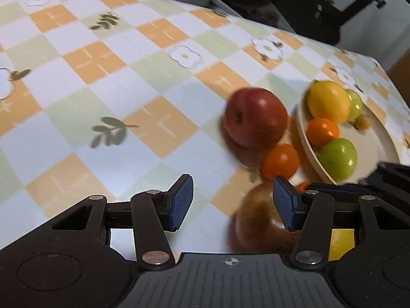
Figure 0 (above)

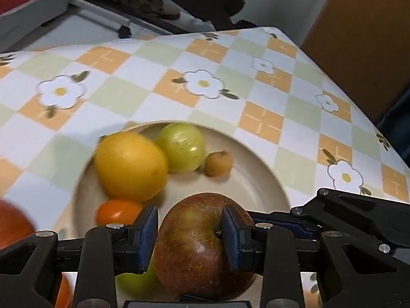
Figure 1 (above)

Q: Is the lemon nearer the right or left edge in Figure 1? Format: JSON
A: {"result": "left"}
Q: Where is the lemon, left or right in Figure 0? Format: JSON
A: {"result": "right"}
